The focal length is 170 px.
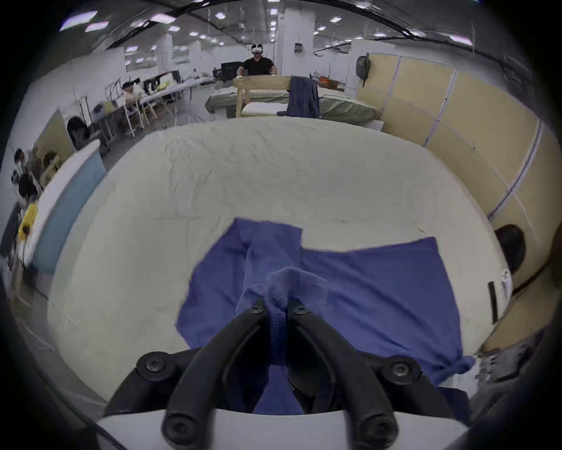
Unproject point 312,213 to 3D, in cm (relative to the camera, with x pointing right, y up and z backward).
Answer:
(6.9, 2.8, -36.1)

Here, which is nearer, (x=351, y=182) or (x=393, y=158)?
(x=351, y=182)

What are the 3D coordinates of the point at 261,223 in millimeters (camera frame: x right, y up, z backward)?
(-40, 5, -333)

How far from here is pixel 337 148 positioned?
1.878 ft

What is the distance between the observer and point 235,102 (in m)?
1.442

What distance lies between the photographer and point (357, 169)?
491mm

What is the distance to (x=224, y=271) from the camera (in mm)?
268

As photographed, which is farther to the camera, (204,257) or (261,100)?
(261,100)

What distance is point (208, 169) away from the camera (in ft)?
1.462

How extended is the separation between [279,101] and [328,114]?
56.6 cm

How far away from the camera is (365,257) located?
299 millimetres

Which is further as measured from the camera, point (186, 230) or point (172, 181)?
point (172, 181)

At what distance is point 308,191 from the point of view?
40.2cm

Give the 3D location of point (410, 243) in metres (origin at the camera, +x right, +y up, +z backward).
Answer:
(0.316, -0.041, -0.326)

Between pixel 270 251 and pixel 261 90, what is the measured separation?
6.207ft

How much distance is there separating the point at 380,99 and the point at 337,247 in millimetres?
2718

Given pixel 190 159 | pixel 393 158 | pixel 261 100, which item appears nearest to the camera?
pixel 190 159

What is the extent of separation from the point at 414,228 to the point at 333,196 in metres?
0.243

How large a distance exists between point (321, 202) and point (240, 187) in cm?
20.1

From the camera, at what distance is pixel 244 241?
0.304m

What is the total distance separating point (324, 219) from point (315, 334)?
301 mm

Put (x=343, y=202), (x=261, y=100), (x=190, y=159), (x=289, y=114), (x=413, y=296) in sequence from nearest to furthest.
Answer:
(x=413, y=296) → (x=343, y=202) → (x=190, y=159) → (x=289, y=114) → (x=261, y=100)

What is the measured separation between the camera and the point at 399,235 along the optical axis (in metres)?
0.337
